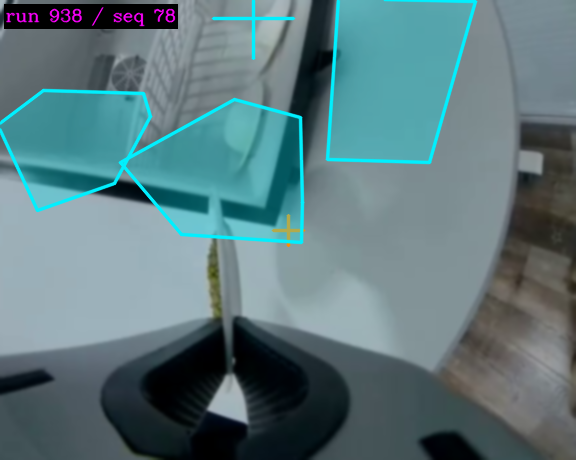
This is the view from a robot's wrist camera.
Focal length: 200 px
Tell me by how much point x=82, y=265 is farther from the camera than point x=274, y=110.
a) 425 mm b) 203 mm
b)
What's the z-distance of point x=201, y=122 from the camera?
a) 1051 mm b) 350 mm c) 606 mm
b)
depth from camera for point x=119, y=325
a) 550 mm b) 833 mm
a)
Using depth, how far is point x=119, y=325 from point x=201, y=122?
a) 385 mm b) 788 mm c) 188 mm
b)
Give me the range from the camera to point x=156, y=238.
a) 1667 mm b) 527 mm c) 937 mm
b)
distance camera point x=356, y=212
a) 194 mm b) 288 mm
a)
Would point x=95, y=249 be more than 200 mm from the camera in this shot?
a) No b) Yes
b)
